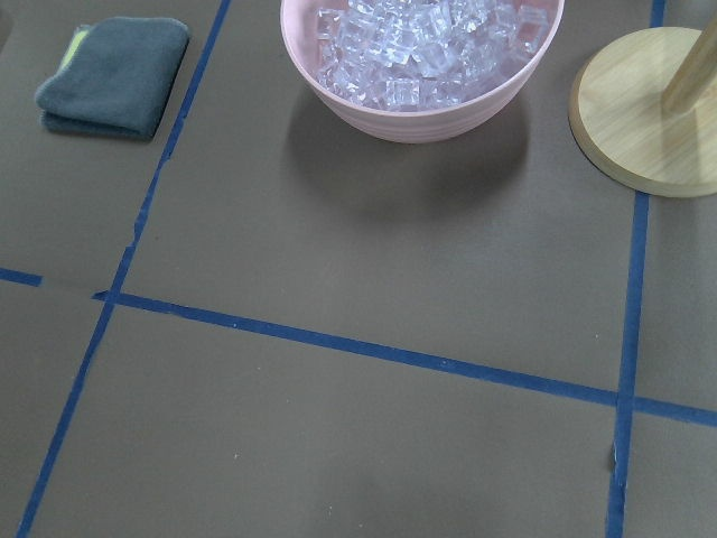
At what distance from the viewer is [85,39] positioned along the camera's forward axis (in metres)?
0.510

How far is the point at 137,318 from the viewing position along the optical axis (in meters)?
0.423

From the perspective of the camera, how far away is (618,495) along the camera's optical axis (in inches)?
13.15

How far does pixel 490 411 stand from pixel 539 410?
3.3 centimetres

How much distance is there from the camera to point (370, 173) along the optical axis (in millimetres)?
435

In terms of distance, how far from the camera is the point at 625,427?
34.6 cm

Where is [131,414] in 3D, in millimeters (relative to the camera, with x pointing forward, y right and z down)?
(399, -176, 113)

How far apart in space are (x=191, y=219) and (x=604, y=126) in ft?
1.135

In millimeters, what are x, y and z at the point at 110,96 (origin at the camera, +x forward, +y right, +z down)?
(484, -233, -159)

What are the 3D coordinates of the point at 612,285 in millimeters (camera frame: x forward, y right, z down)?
(377, 184, 13)

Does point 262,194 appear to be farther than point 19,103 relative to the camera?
No

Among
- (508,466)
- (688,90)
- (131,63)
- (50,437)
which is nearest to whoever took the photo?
(508,466)

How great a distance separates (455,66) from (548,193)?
12.1cm

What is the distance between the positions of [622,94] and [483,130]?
0.360 ft

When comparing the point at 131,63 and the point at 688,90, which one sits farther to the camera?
the point at 131,63

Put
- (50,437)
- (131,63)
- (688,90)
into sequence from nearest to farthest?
(688,90), (50,437), (131,63)

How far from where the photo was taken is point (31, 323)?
1.432 feet

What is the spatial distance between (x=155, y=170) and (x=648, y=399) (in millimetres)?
435

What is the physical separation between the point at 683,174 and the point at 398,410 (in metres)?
0.274

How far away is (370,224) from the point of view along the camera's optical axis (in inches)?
16.53

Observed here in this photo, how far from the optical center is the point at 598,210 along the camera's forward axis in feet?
1.300

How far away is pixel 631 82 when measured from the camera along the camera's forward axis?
412 mm

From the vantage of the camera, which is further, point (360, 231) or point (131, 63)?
point (131, 63)
